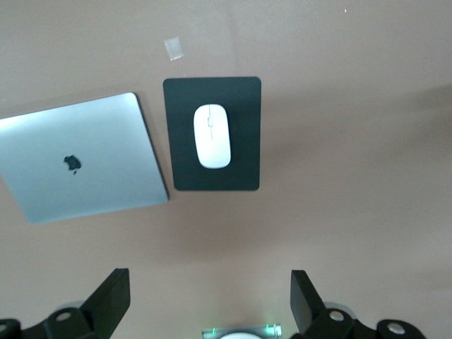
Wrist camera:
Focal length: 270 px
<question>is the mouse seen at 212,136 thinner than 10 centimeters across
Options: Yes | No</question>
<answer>Yes</answer>
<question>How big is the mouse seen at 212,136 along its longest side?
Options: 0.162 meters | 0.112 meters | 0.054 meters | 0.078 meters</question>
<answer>0.112 meters</answer>
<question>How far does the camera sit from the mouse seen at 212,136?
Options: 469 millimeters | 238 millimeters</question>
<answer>469 millimeters</answer>
